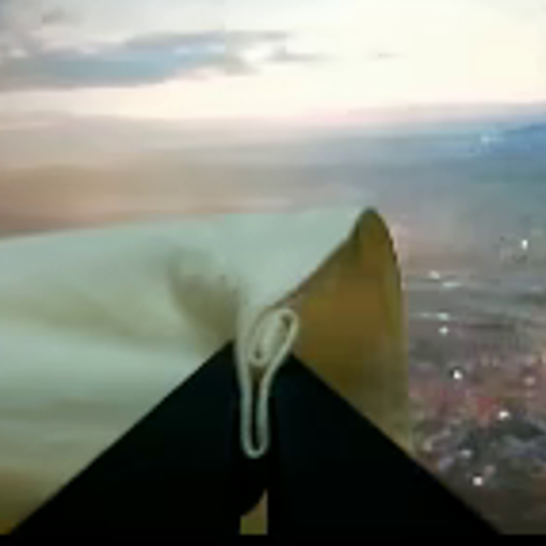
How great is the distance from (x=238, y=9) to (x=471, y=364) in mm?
167

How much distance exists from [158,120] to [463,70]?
0.122m

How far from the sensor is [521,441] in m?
0.320

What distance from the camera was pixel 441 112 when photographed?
0.336 metres

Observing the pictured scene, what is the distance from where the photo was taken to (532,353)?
1.059 ft

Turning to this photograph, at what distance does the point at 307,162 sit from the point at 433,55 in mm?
63

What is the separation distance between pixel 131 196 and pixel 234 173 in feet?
0.143

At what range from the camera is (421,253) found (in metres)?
0.333

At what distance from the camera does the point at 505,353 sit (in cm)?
32.4

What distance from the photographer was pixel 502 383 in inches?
12.74

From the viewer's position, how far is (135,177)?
1.167 feet

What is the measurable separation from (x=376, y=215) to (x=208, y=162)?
71mm

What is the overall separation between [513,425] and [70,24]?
24.0 cm

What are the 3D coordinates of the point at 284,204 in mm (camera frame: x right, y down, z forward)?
(4, -27, 343)

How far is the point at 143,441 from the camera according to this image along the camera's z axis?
121 mm

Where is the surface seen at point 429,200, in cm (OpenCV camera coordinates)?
(5.9, -2.8, 33.5)

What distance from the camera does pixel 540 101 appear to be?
330 mm

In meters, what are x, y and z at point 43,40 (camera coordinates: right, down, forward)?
(-0.097, -0.099, 0.366)
